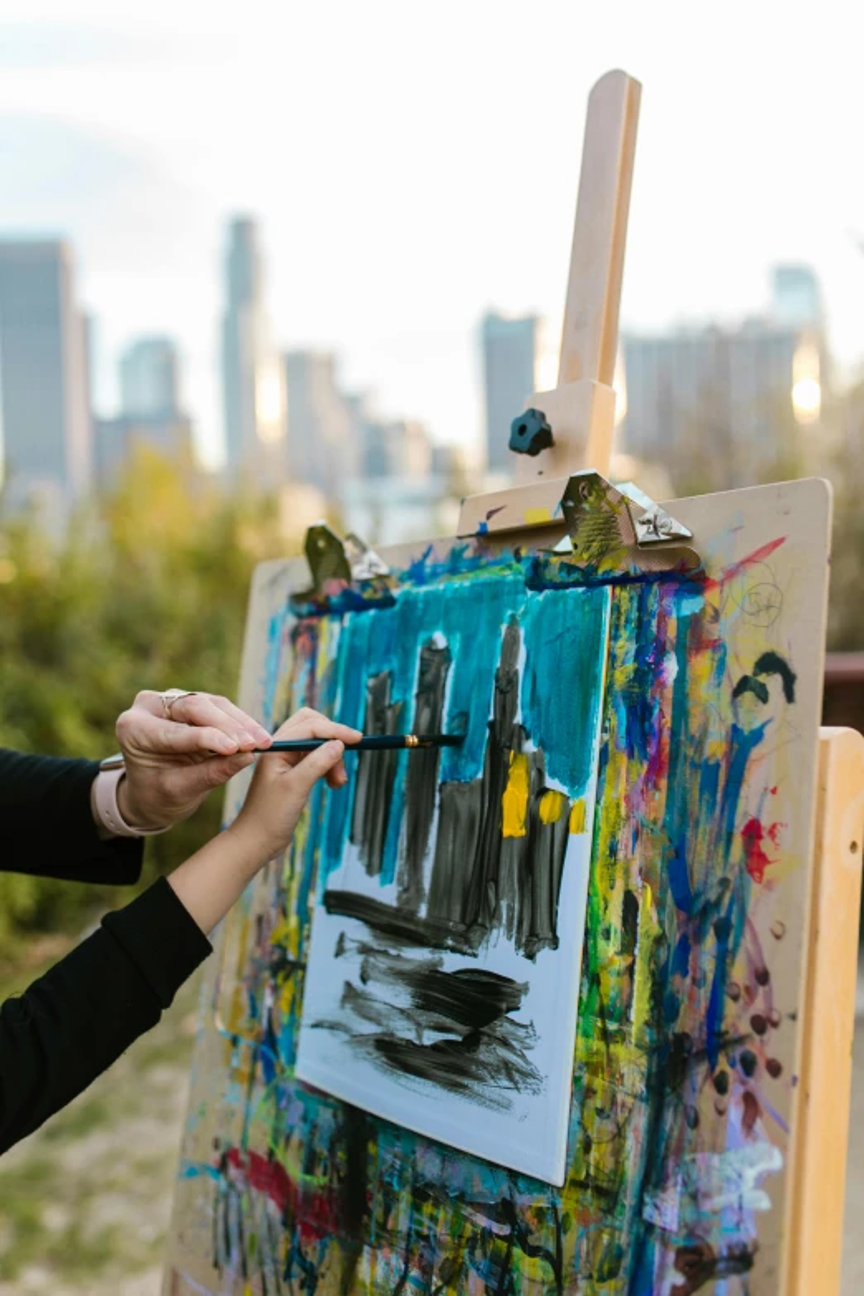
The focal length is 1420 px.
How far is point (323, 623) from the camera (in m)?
1.205
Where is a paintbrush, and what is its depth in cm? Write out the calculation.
Pixel: (369, 742)
Edges: (255, 748), (464, 739)
Size in pixels = sqrt((464 - 255)^2 + (748 - 739)^2) = 209 px
True size ≈ 14.7 cm
Depth = focal length * true size / size in pixels = 1420 * 14.7 / 209 = 99.9 cm
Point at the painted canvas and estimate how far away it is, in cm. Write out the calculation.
Pixel: (460, 868)
Edges: (441, 1136), (485, 580)
Size in pixels = sqrt((485 - 441)^2 + (1136 - 580)^2) = 558 px
True size ≈ 39.0 cm
Depth = focal length * true size / size in pixels = 1420 * 39.0 / 558 = 99.2 cm
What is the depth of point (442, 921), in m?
1.006
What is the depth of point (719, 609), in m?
0.863
